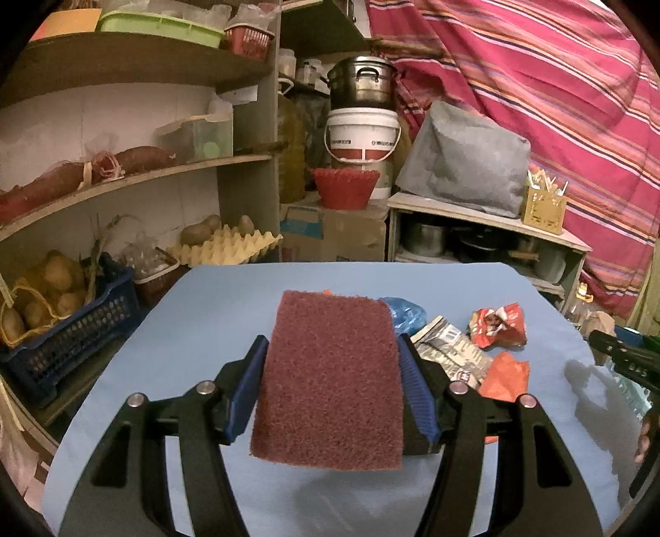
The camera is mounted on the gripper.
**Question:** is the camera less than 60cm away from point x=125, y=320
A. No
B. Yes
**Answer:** B

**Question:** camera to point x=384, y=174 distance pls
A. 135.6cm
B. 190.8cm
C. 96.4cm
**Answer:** C

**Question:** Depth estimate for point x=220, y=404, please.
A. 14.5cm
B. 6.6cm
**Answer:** B

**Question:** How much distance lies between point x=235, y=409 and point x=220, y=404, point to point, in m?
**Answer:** 0.005m.

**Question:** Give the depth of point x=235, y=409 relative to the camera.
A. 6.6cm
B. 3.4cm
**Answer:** A

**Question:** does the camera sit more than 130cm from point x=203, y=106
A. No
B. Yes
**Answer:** A

